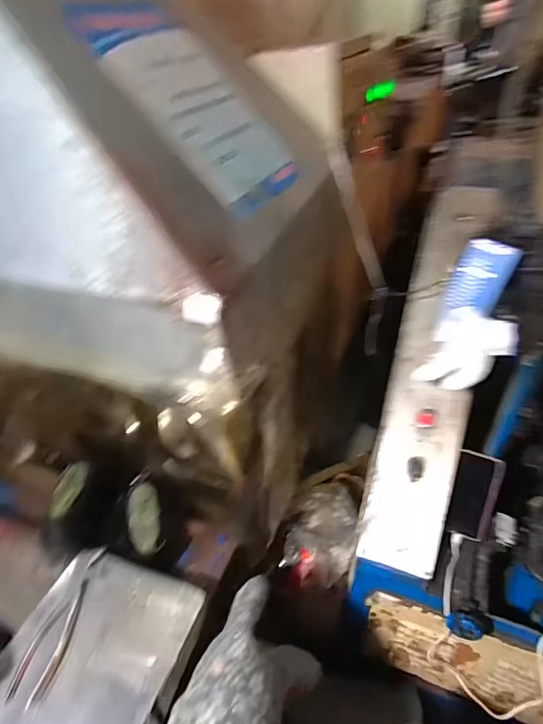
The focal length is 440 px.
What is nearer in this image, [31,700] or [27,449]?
[31,700]

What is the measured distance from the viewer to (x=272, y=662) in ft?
1.77

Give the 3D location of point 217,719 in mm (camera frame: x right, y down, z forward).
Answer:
(-58, 382, 476)

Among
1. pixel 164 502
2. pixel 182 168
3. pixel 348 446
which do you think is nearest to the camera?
pixel 182 168

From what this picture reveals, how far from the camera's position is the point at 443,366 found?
65.6cm

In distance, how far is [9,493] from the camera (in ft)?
2.86

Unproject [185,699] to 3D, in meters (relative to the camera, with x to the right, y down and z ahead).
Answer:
(-0.097, 0.383, 0.505)

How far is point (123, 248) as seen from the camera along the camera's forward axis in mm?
468

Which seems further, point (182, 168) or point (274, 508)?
point (274, 508)

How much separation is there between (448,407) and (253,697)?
0.55 m

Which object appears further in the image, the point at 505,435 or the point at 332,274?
the point at 332,274

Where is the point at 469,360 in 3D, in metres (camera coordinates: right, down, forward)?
(0.282, -0.003, 0.634)

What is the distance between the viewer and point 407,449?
81.5 cm

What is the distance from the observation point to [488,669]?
814 mm

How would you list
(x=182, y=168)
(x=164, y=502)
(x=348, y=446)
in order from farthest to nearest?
(x=348, y=446) → (x=164, y=502) → (x=182, y=168)

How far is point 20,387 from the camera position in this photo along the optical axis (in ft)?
2.83

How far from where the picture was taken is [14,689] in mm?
553

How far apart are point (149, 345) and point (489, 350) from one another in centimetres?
46.1

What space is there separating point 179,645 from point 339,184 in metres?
0.74

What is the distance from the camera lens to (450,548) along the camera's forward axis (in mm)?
828

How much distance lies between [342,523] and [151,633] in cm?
53.9

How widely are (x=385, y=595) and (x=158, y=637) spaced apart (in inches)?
17.37

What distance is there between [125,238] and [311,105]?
493mm
